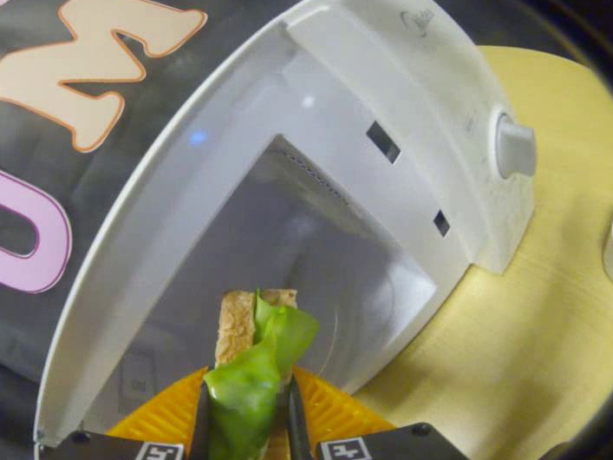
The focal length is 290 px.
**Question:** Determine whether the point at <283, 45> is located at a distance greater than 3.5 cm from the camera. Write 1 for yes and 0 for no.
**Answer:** 1

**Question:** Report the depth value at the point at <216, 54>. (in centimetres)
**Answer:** 39.4 cm

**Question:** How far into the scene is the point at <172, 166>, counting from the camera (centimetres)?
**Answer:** 7.6 cm

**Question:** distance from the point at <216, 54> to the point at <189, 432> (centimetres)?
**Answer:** 56.4 cm

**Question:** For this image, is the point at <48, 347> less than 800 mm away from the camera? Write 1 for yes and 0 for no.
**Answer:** 1

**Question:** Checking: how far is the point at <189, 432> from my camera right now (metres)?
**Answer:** 0.062 m

